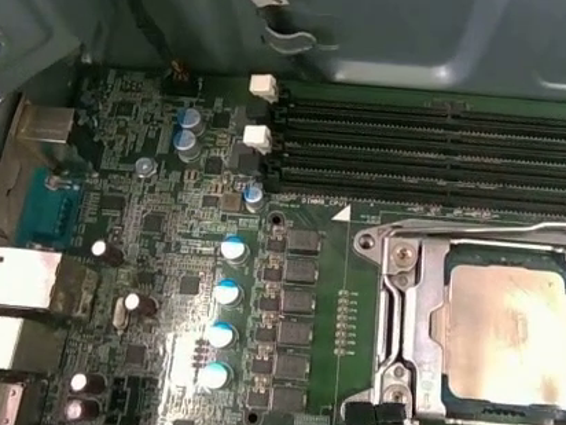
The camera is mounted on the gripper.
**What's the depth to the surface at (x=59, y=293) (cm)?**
16.6 centimetres.

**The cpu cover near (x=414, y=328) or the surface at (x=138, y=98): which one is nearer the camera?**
The cpu cover near (x=414, y=328).

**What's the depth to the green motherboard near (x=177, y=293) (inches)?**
7.4 inches.

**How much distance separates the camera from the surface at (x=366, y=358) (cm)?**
17.5 centimetres.

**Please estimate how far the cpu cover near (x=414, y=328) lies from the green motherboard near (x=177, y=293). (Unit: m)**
0.079 metres.

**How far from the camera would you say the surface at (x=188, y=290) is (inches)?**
7.4 inches.

